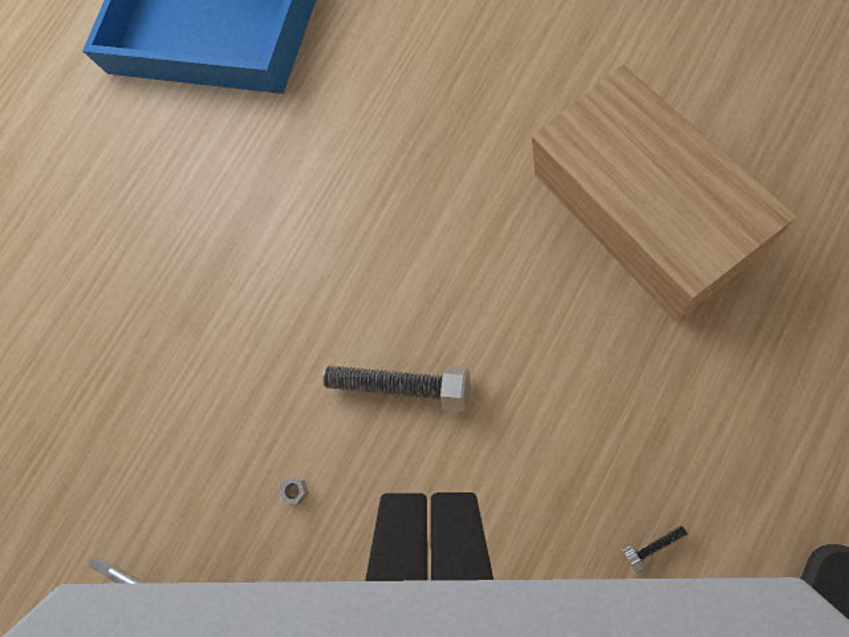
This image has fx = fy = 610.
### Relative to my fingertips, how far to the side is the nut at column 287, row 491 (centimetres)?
My estimate is 5.8 centimetres to the left.

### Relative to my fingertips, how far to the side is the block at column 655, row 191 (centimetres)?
My estimate is 8.4 centimetres to the right.

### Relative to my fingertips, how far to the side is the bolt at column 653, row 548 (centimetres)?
My estimate is 8.0 centimetres to the right.

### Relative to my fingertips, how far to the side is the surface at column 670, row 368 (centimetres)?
My estimate is 9.5 centimetres to the right.

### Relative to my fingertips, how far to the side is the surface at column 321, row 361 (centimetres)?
My estimate is 4.7 centimetres to the left.

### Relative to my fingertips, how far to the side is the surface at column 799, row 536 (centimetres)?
My estimate is 13.0 centimetres to the right.

